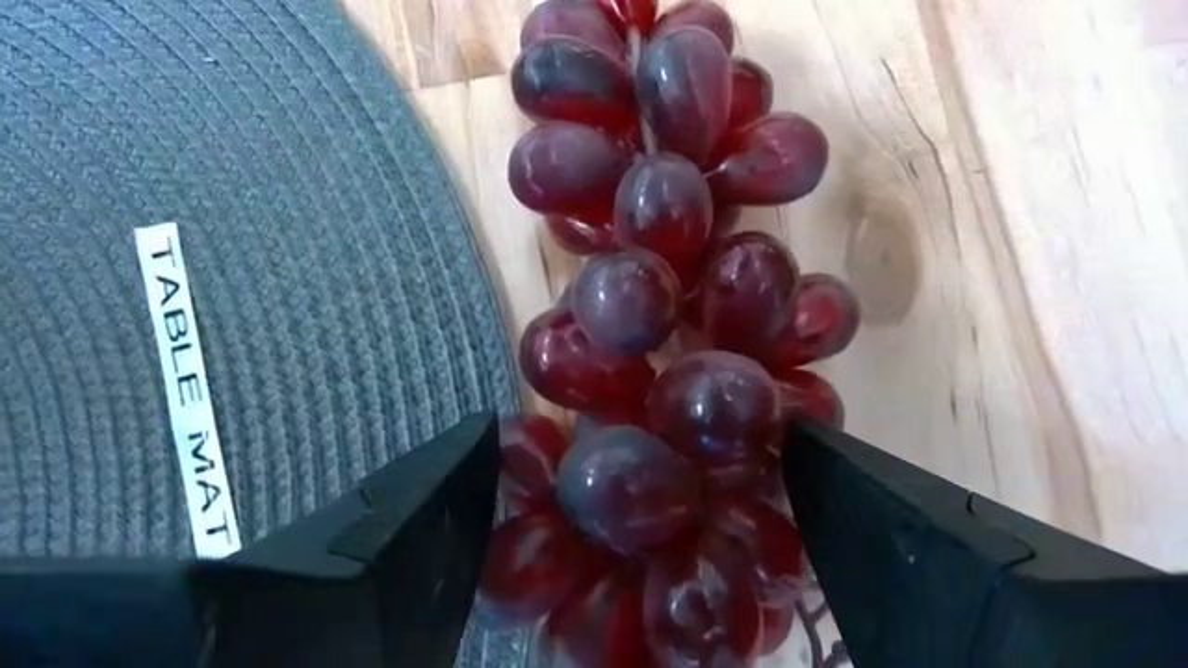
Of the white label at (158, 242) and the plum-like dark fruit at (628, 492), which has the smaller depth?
The plum-like dark fruit.
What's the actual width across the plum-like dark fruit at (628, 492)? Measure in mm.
Around 20 millimeters.
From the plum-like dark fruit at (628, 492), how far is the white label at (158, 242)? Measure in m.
Around 0.117 meters.
